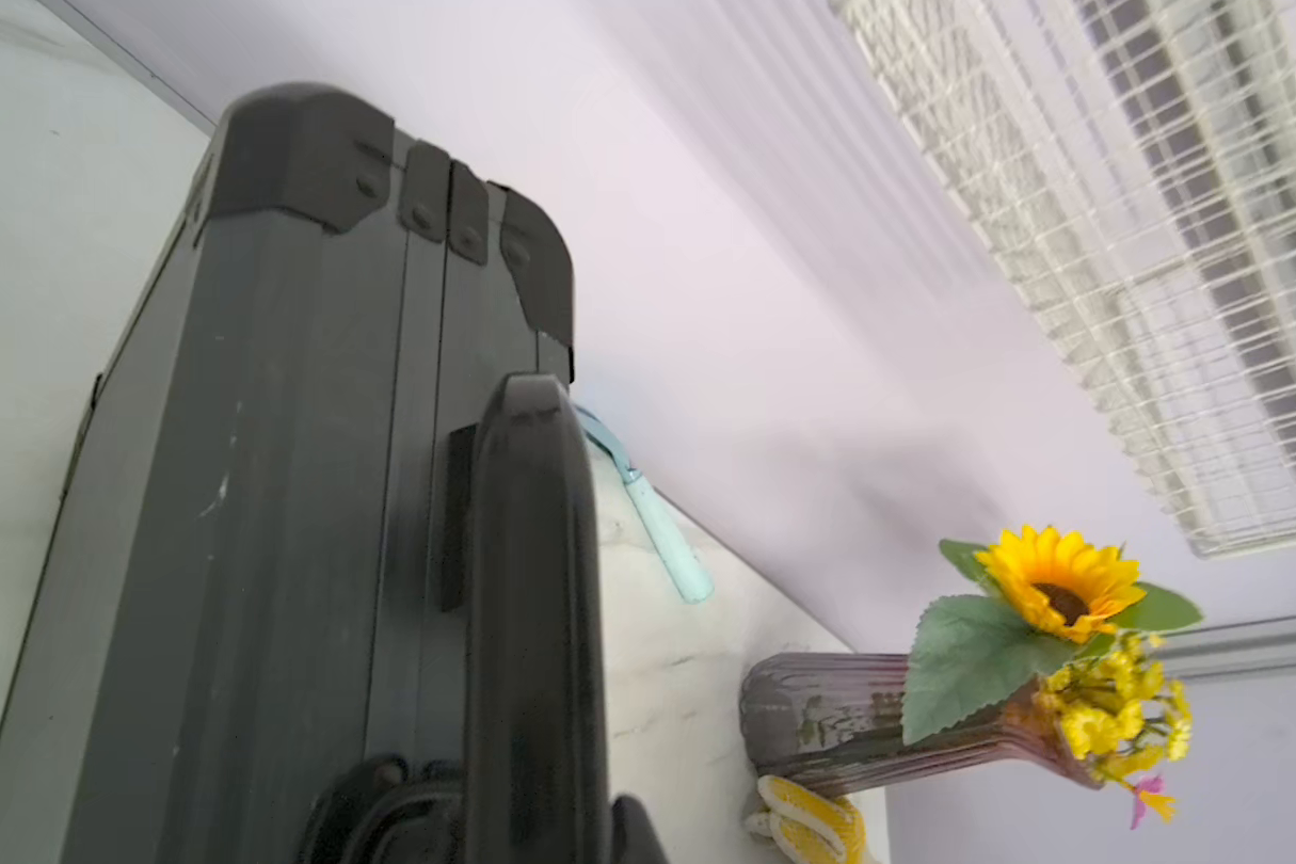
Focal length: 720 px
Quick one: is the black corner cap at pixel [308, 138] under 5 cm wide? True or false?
true
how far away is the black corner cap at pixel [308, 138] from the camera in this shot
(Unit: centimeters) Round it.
16 cm
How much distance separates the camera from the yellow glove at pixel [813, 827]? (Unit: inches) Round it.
21 in
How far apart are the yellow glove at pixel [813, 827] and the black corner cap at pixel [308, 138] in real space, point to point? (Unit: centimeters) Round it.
55 cm
